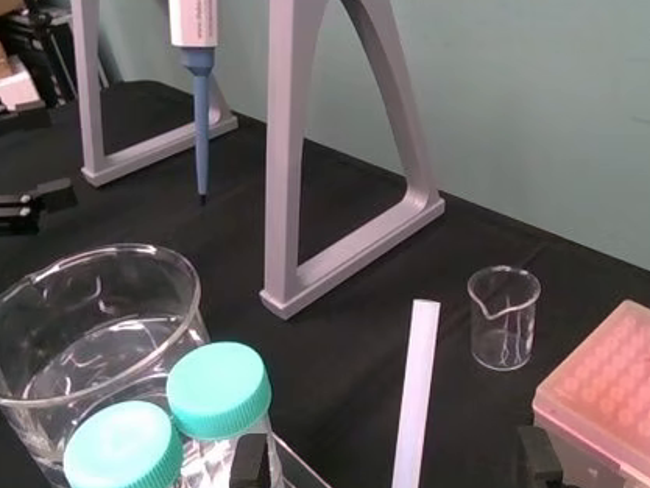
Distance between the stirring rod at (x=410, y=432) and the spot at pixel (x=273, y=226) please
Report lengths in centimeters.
approx. 23.4cm

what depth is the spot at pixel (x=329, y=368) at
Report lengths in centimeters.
approx. 36.8cm

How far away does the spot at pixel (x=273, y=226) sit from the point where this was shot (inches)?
approx. 14.9in

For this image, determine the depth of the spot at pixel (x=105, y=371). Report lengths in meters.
approx. 0.268m

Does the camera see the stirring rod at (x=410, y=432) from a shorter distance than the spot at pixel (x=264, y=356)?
yes

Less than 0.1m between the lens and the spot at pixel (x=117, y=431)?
no

